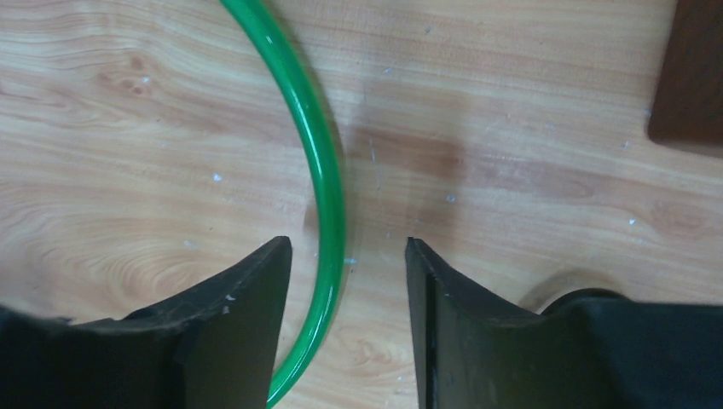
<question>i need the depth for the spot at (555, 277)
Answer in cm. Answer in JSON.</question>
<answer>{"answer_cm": 15.2}</answer>
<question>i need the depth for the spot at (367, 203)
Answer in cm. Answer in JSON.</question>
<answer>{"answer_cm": 15.7}</answer>
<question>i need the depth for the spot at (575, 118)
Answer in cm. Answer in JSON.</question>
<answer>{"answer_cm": 13.3}</answer>
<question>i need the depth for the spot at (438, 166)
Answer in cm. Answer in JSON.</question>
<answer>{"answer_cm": 14.7}</answer>
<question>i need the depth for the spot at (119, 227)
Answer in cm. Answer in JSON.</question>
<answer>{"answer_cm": 18.4}</answer>
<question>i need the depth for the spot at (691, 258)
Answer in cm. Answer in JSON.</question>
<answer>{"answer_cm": 14.1}</answer>
